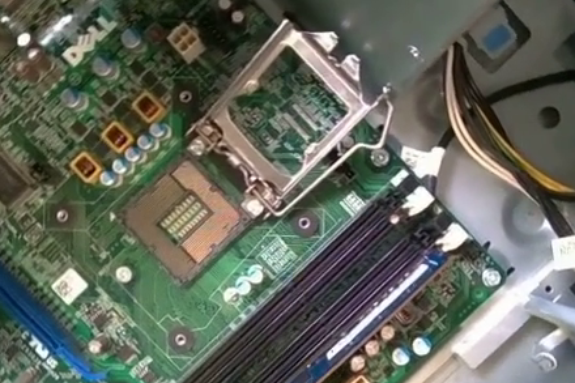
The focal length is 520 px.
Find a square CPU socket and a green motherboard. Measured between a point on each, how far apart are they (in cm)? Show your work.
Square CPU socket: at (184, 221), depth: about 22.5 cm
Green motherboard: at (127, 123), depth: about 22.3 cm
Difference in the image plane: about 4.9 cm
Depth difference = 22.5 - 22.3 = 0.2 cm
Straight-line distance = sqrt(difference in the image plane^2 + depth difference^2) = sqrt(4.9^2 + 0.2^2) = 4.9 cm
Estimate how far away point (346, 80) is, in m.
0.20
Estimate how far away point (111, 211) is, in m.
0.23
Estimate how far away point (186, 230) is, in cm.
22.5
